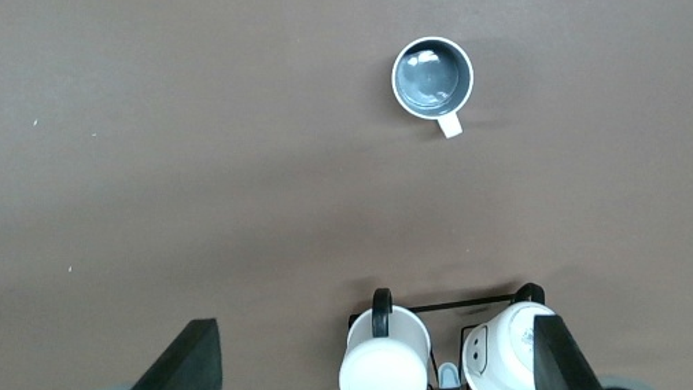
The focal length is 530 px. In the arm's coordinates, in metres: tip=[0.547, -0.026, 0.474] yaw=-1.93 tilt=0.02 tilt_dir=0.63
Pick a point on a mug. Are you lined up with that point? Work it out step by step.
Mug: at (498, 349)
Spot straight below the gripper: (406, 141)
Error right in the image ≈ 0.089 m
Error up in the image ≈ -0.185 m
Image right, in the arm's axes = (cos(yaw), sin(yaw)) = (cos(-1.93), sin(-1.93)) = (-0.352, -0.936)
Image up, in the arm's axes = (-sin(yaw), cos(yaw)) = (0.936, -0.352)
Move = error right × image right + error up × image up = 0.089 × (-0.352, -0.936) + (-0.185) × (0.936, -0.352) = (-0.204, -0.018) m
Goal = tip + move = (0.547, -0.026) + (-0.204, -0.018) = (0.343, -0.044) m
Distance to move = √((-0.204)² + (-0.018)²) = 0.205 m
Lined up (within 0.02 m)? 0.205 ≥ 0.02, so no
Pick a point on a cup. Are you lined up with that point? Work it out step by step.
Cup: at (383, 374)
Spot straight below the gripper: (406, 141)
Error right in the image ≈ -0.022 m
Error up in the image ≈ -0.208 m
Image right, in the arm's axes = (cos(yaw), sin(yaw)) = (cos(-1.93), sin(-1.93)) = (-0.352, -0.936)
Image up, in the arm's axes = (-sin(yaw), cos(yaw)) = (0.936, -0.352)
Move = error right × image right + error up × image up = -0.022 × (-0.352, -0.936) + (-0.208) × (0.936, -0.352) = (-0.187, 0.094) m
Goal = tip + move = (0.547, -0.026) + (-0.187, 0.094) = (0.360, 0.068) m
Distance to move = √((-0.187)² + 0.094²) = 0.209 m
Lined up (within 0.02 m)? 0.209 ≥ 0.02, so no
